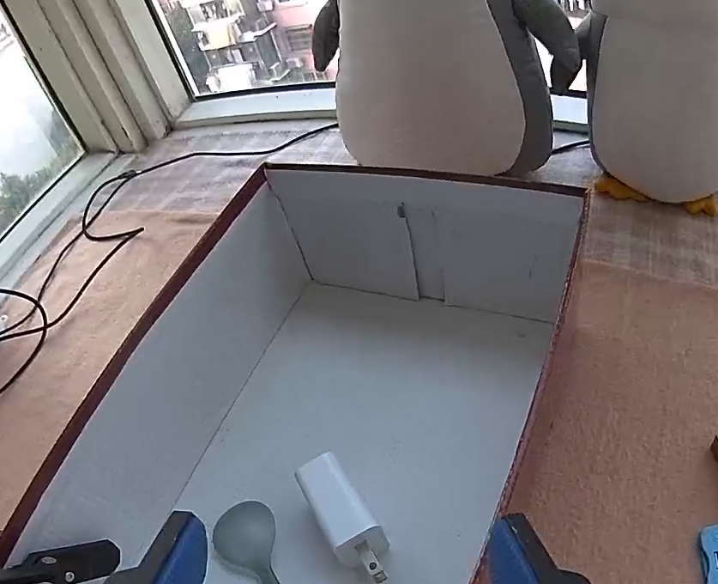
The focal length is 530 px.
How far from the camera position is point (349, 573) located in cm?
23.3

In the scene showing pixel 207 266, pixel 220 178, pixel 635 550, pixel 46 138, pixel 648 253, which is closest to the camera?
pixel 635 550

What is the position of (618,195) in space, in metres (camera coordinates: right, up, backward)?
(0.204, 0.084, -0.383)

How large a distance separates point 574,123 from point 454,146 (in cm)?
14.8

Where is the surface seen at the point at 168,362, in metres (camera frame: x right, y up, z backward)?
(-0.099, -0.035, -0.263)

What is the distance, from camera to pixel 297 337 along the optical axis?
13.74 inches

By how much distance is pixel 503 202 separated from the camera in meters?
0.260

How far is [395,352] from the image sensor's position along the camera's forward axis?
1.058ft

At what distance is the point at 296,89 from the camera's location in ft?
1.985

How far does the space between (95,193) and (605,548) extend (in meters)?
0.610

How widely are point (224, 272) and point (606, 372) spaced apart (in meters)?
0.226

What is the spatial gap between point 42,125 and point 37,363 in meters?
0.349

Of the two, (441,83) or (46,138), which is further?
(46,138)

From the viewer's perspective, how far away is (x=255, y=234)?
1.035 ft

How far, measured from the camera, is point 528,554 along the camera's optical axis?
0.089 m

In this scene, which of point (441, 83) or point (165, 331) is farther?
point (441, 83)

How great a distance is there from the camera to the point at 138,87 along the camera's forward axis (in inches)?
23.67

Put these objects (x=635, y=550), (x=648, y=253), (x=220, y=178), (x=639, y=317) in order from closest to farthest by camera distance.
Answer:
(x=635, y=550) → (x=639, y=317) → (x=648, y=253) → (x=220, y=178)

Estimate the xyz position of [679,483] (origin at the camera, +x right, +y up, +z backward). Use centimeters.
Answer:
(16.8, -9.1, -22.4)

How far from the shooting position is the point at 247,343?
32.8 centimetres

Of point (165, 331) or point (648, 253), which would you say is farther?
point (648, 253)

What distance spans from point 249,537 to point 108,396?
4.10 inches

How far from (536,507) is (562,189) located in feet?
0.514
